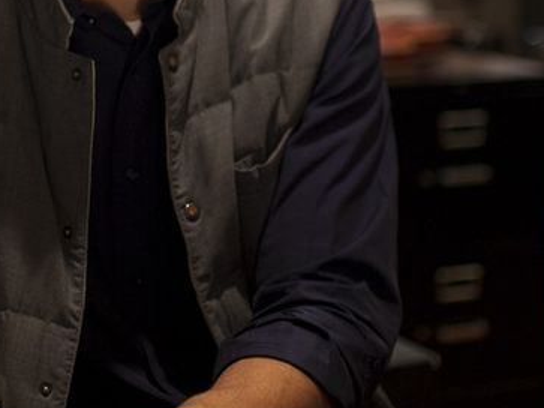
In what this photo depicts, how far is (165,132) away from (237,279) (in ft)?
0.57

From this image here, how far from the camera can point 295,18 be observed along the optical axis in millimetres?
1786

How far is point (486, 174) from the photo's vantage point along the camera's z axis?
3.66 meters

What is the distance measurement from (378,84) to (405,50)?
1854 mm

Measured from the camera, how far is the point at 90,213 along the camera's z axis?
1.75 meters

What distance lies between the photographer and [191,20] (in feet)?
5.73

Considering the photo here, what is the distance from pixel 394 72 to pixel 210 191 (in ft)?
6.43

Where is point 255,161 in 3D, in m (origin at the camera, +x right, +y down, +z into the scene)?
(-0.02, -0.04, 1.75)

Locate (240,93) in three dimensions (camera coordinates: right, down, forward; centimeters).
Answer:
(-3, -11, 175)

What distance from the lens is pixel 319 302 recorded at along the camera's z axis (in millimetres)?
1664

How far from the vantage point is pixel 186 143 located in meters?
1.73

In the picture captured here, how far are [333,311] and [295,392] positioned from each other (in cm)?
11

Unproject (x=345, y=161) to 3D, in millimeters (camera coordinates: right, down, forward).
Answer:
(75, -45, 1754)

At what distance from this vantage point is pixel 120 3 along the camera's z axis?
178cm

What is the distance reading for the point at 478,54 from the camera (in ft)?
13.5

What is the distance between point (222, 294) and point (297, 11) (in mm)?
312

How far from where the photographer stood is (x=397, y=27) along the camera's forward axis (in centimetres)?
372

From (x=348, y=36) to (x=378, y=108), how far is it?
0.08 metres
